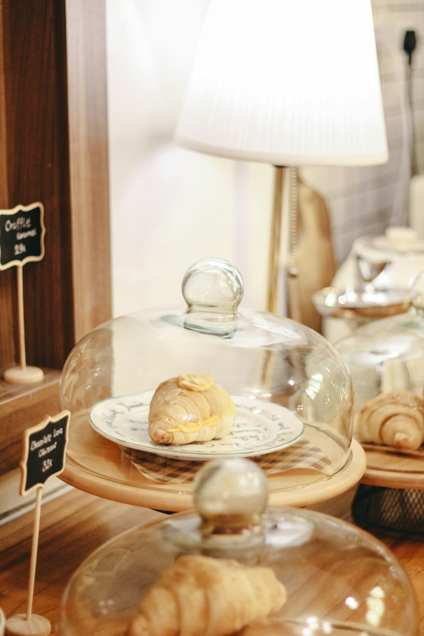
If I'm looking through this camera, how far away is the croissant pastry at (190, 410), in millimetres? 1048 mm
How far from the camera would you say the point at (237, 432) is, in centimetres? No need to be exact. 109 cm
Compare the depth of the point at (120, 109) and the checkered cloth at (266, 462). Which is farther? the point at (120, 109)
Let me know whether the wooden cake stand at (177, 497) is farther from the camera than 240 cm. no
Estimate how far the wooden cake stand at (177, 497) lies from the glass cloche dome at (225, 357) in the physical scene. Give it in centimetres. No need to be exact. 18 cm
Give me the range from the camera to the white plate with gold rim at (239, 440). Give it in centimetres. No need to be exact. 107 cm
